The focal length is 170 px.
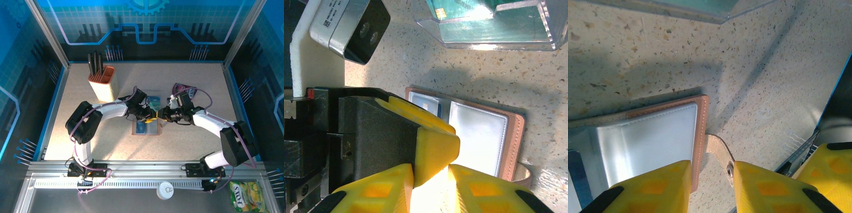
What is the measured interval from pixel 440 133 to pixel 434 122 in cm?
4.0

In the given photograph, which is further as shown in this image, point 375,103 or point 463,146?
point 463,146

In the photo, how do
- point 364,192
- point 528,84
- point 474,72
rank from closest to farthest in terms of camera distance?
point 364,192 → point 528,84 → point 474,72

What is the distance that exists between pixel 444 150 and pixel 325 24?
3.99 inches

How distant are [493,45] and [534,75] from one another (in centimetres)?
4.3

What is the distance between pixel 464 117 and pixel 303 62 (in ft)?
0.438

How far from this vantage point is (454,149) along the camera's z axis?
111 mm

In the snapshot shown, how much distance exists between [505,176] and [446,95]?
0.097 m

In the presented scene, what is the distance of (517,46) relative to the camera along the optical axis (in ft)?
0.436

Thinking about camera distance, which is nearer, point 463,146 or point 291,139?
point 291,139

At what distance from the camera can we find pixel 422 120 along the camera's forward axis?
10.9 cm

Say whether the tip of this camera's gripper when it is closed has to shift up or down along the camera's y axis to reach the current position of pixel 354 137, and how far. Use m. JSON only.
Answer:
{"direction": "up", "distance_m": 0.018}

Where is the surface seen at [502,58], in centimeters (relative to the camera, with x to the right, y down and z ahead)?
(6.3, -4.1, 14.3)

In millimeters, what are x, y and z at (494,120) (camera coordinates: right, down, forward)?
(57, 10, 144)

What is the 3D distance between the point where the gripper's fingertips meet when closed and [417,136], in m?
0.021

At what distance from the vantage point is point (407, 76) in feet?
0.813

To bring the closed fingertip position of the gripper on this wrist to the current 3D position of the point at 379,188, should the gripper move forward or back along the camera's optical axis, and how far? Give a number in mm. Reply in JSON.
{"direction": "back", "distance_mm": 22}

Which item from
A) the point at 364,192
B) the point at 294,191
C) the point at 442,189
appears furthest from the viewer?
the point at 442,189

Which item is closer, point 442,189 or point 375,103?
point 375,103

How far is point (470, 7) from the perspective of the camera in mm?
129

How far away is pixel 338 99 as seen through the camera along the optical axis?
10.3 centimetres

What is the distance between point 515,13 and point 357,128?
0.119m

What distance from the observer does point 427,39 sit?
20.9 centimetres

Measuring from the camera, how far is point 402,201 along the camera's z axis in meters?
0.067

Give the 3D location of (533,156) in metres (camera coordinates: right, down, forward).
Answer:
(0.083, 0.037, 0.133)

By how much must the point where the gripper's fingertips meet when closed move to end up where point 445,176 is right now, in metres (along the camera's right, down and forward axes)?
(0.021, 0.046, 0.114)

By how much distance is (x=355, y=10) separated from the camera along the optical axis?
0.099 m
